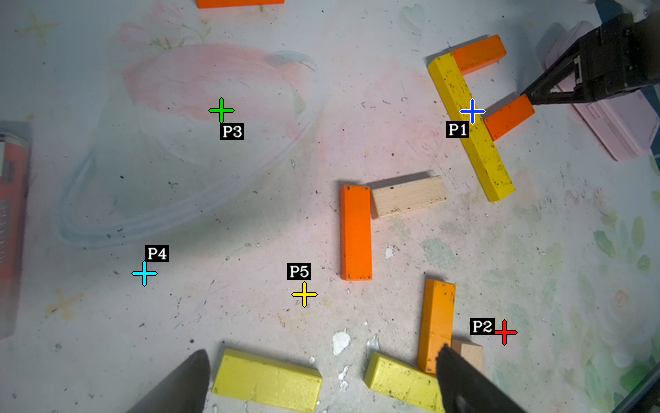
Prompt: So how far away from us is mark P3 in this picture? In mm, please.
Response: 224 mm

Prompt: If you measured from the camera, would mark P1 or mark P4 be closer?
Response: mark P4

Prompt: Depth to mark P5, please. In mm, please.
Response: 224 mm

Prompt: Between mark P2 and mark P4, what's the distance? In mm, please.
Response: 382 mm

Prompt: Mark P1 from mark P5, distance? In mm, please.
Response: 279 mm

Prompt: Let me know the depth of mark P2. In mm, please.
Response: 274 mm

